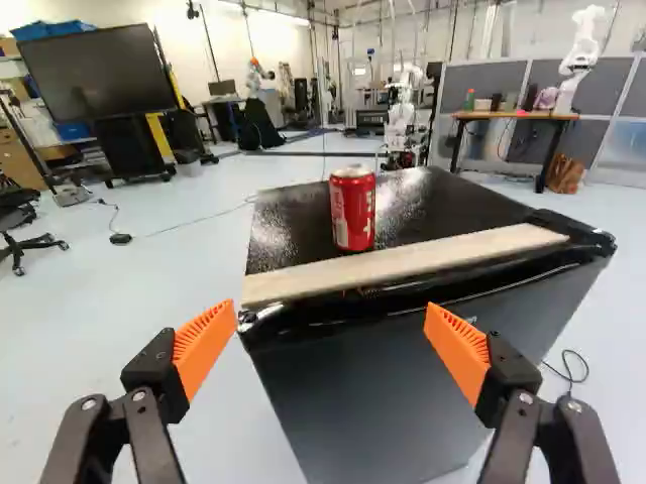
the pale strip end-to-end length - 42.9 centimeters
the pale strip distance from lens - 29.9 centimeters
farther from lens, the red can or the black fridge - the black fridge
